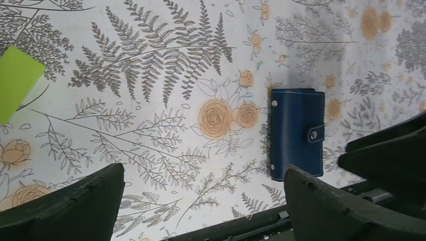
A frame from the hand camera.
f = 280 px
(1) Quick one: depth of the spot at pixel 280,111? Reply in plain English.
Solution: I'd say 31.0 centimeters.
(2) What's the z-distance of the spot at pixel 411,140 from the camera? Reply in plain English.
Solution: Estimated at 23.8 centimeters.
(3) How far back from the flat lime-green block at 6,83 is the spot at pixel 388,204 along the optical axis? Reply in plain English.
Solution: Roughly 26.8 centimeters.
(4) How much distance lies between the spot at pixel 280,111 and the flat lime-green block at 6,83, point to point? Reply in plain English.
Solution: 25.0 centimeters
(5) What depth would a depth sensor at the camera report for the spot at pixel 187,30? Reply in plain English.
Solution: About 26.3 centimeters.
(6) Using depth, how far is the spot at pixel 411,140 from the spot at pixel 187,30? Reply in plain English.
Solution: About 22.0 centimeters apart.
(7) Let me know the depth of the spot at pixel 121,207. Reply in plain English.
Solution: 24.0 centimeters or so.
